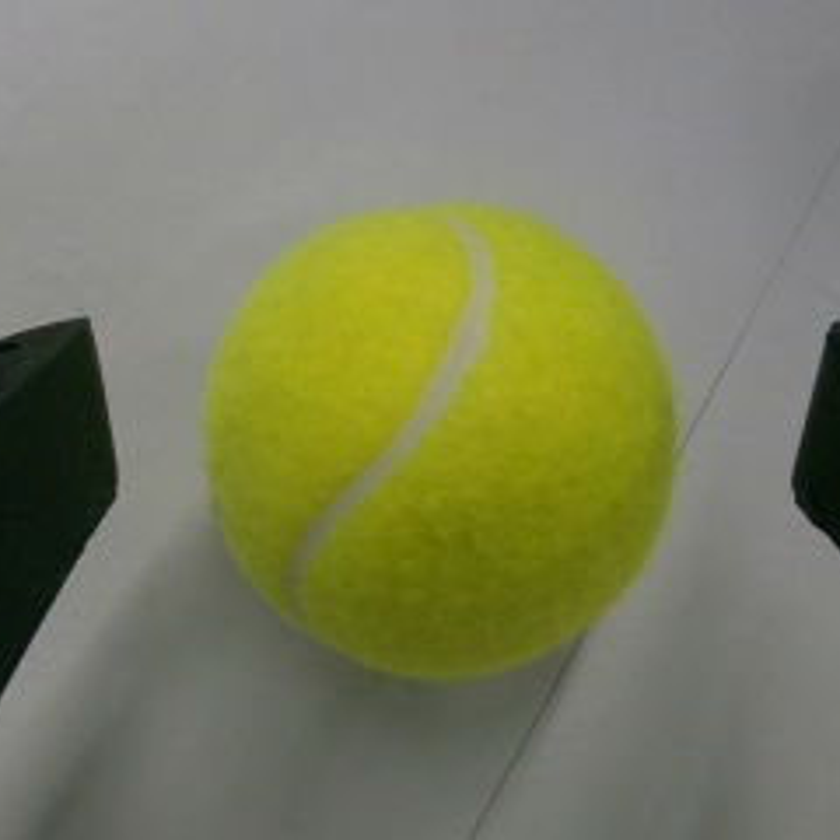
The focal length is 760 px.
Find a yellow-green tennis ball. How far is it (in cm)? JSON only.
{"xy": [439, 400], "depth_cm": 8.0}
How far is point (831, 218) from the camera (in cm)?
19.2
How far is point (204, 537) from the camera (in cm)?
13.2
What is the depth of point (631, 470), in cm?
8.9
